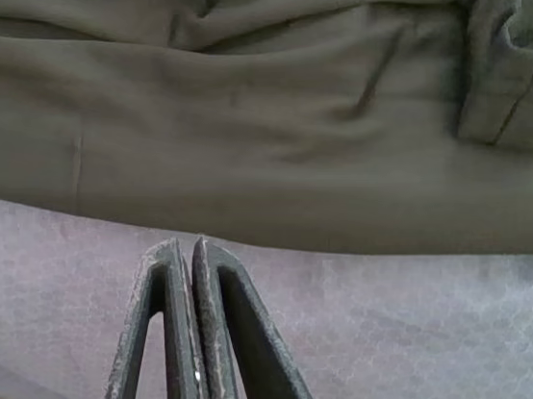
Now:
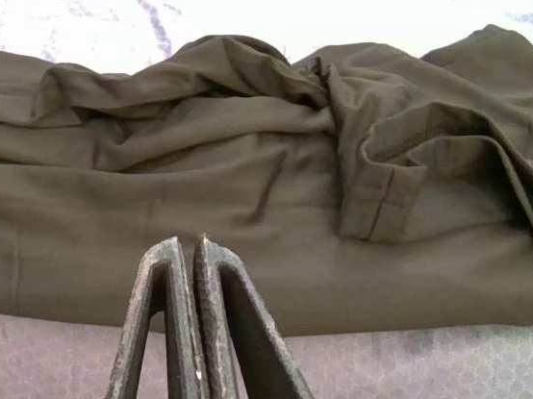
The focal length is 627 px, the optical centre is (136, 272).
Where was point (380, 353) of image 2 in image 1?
[488, 278]
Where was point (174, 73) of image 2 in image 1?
out of view
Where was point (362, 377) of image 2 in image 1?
[462, 302]
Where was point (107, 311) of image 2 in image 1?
[175, 215]
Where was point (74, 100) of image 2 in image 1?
out of view
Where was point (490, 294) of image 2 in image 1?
out of view
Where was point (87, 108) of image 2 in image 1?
out of view
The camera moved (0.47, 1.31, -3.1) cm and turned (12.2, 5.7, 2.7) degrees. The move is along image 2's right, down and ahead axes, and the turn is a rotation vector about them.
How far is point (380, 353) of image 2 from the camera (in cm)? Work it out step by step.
Same point in image 1: (488, 278)
Lens distortion: small
Without the rotation = (488, 278) rotated by (-12.2, -5.7, -2.7) degrees = (419, 395)
Shift in y = 395 - 353 = 42 px
Pixels from centre = 395 - 272 = 123 px
Depth = (focal length * move down - pixels from centre * move ahead) / shift = (627 * 1.31 - 123 * (-3.1)) / 42 = (821.37 - (-381.3)) / 42 = 1202.67 / 42 = 28.6 cm
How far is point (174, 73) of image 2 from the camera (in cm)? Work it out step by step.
Same point in image 1: out of view, so can't triangulate
Depth by eye ≈ 30.7 cm
